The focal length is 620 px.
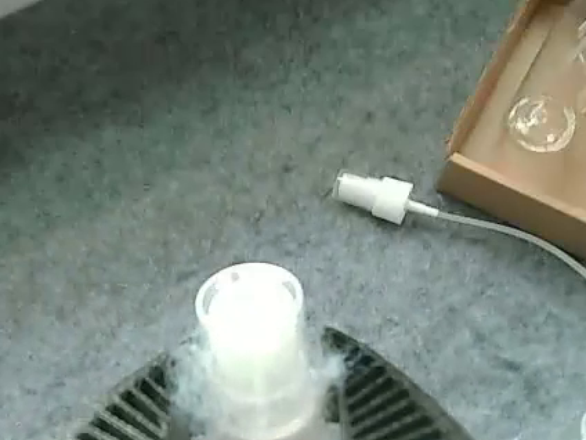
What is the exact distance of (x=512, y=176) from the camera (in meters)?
0.368

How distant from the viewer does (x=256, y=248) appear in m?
0.363

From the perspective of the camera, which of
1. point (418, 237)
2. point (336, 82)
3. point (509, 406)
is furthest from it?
point (336, 82)

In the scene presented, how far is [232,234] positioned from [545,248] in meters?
0.174

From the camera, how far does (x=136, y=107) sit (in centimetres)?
40.0

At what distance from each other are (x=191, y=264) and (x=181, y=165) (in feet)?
0.212

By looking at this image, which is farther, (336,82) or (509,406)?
(336,82)

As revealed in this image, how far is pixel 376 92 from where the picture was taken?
39.3 cm

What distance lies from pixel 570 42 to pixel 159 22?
25.6cm

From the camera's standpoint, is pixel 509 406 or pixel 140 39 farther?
pixel 140 39

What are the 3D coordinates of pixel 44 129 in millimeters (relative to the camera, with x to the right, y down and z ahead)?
(-160, -58, 398)

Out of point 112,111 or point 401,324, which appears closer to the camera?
point 401,324

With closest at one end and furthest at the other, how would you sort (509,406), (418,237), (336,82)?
(509,406), (418,237), (336,82)

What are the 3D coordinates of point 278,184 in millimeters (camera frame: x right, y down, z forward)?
(-9, -21, 376)

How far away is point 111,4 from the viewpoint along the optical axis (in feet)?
1.396

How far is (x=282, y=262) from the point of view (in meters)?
0.359

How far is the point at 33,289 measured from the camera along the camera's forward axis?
362 millimetres

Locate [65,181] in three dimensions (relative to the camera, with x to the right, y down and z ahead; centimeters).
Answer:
(-14.2, -2.4, 38.5)

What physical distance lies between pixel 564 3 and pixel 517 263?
0.168 meters

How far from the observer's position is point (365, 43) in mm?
404

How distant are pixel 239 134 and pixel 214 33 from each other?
0.245 ft

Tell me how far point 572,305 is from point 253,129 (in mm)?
207

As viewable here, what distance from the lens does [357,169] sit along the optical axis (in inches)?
14.82
